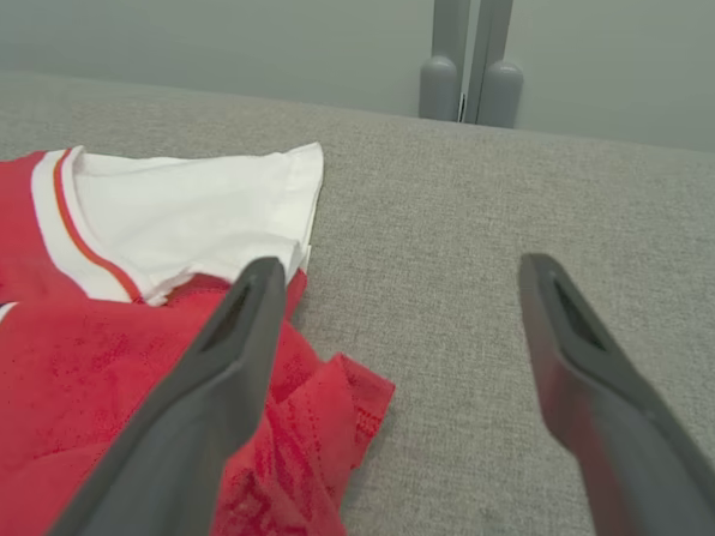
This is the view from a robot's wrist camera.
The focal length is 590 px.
What is the distance between the camera and the spot at column 157, row 530 in m? Tell me briefly. Answer: About 0.065 metres from the camera.
Estimate how far the spot at column 136, row 19 lies from the spot at column 610, row 450 in the physical scene. In m, please. Tell me briefly. Answer: Close to 0.721 metres.
What is the true 3D distance from the spot at column 157, row 530 to the spot at column 298, row 180 in m? Tell me briefly. Answer: About 0.235 metres.
What is the depth separation between the spot at column 610, row 450 and the spot at column 468, row 95, the farther of the two in m? Tell me briefly. Answer: Roughly 0.579 metres farther from the camera.
Could you figure out which of the spot at column 541, row 281 and the spot at column 517, row 23 is farther away? Tell me briefly. Answer: The spot at column 517, row 23 sits farther back.
Work out how far the spot at column 136, row 19 is from the camera's viewpoint. In m, please. Tell me briefly. Answer: The spot at column 136, row 19 sits about 0.661 metres away.
Give the depth of the spot at column 298, row 180 relative to the camera. In m, please. Tell me briefly. Answer: About 0.290 metres.
Find the real distance, not the image one, between the spot at column 541, row 281 and the spot at column 468, row 95. In m, please. Tell me briefly. Answer: About 0.596 metres apart.
